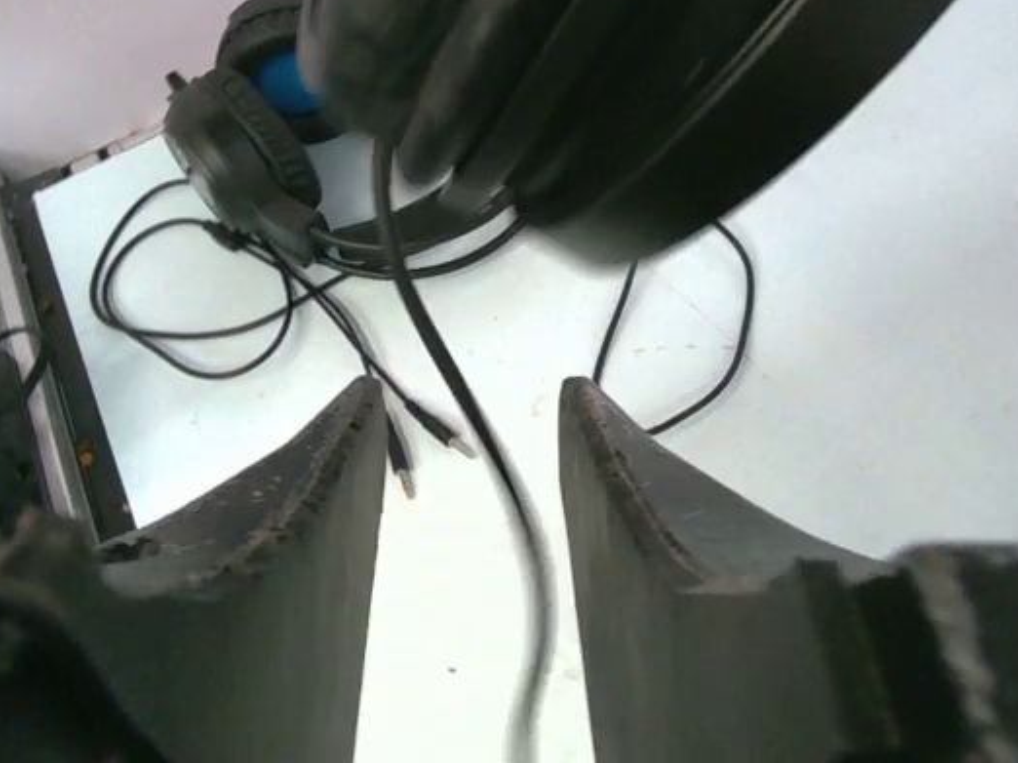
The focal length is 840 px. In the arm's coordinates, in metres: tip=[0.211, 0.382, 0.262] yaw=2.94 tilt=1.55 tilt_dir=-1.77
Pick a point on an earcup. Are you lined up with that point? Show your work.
Earcup: at (262, 30)
Where the gripper would land if lowered vertically: (573, 713)
Error right in the picture ~ -0.147 m
Error up in the picture ~ 0.352 m
Picture right, in the arm's axes = (cos(yaw), sin(yaw)) = (cos(2.94), sin(2.94)) = (-0.980, 0.200)
Picture up, in the arm's axes = (-sin(yaw), cos(yaw)) = (-0.200, -0.980)
Move = error right * picture right + error up * picture up = -0.147 * (-0.980, 0.200) + 0.352 * (-0.200, -0.980) = (0.074, -0.374) m
Goal = tip + move = (0.211, 0.382) + (0.074, -0.374) = (0.285, 0.008) m
Length of the move = sqrt(0.074**2 + (-0.374)**2) = 0.381 m
Lined up (within 0.02 m)? 0.381 >= 0.02, so no
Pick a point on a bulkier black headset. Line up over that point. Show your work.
Bulkier black headset: at (238, 133)
Where the gripper would land if lowered vertically: (573, 713)
Error right in the picture ~ -0.155 m
Error up in the picture ~ 0.277 m
Picture right, in the arm's axes = (cos(yaw), sin(yaw)) = (cos(2.94), sin(2.94)) = (-0.980, 0.200)
Picture up, in the arm's axes = (-sin(yaw), cos(yaw)) = (-0.200, -0.980)
Move = error right * picture right + error up * picture up = -0.155 * (-0.980, 0.200) + 0.277 * (-0.200, -0.980) = (0.097, -0.302) m
Goal = tip + move = (0.211, 0.382) + (0.097, -0.302) = (0.308, 0.080) m
Length of the move = sqrt(0.097**2 + (-0.302)**2) = 0.317 m
Lined up to begin with (within 0.02 m)? 0.317 >= 0.02, so no
